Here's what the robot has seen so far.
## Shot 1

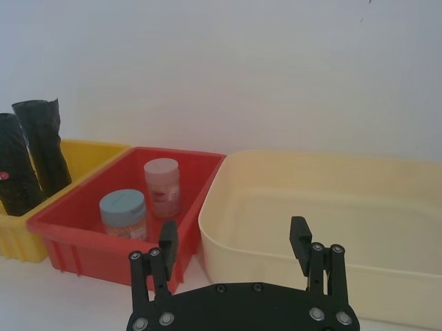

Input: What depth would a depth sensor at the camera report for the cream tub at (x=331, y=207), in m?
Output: about 0.416 m
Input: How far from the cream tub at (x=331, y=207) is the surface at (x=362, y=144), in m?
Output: about 0.122 m
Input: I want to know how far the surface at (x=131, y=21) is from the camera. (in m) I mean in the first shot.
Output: about 0.454 m
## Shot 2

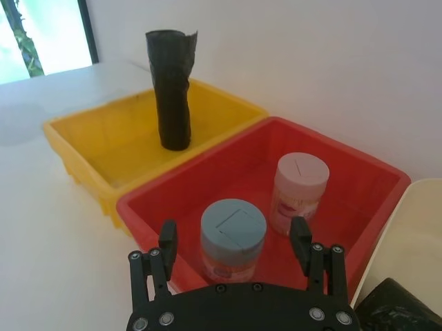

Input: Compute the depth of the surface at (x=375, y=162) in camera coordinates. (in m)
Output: about 0.276 m
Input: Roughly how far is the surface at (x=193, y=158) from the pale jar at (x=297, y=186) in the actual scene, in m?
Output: about 0.110 m
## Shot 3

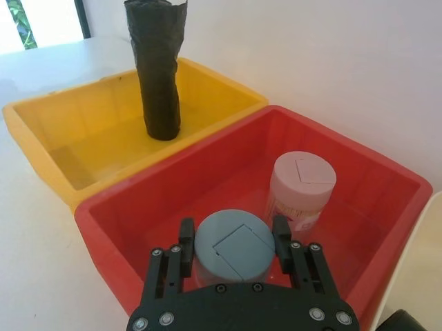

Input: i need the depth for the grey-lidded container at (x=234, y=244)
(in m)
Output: about 0.157 m
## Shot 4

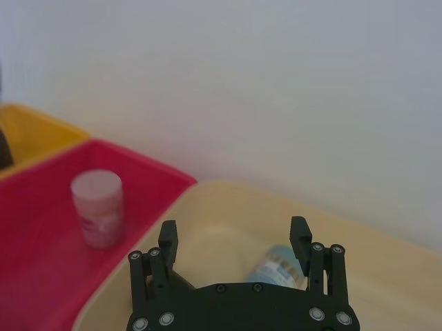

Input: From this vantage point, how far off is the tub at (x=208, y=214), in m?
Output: about 0.333 m
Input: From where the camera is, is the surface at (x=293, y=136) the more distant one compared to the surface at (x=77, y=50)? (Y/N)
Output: N
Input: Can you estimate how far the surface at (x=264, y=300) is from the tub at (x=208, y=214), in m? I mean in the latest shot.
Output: about 0.230 m
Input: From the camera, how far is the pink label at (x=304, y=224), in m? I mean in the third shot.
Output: about 0.215 m
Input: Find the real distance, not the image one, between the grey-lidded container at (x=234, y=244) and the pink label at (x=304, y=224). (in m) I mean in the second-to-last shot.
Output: about 0.083 m
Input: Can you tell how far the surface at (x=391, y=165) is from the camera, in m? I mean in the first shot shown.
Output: about 0.397 m
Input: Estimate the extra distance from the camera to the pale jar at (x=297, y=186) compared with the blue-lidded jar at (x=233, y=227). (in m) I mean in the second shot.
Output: about 0.045 m
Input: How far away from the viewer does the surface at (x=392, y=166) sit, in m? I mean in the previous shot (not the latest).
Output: about 0.229 m
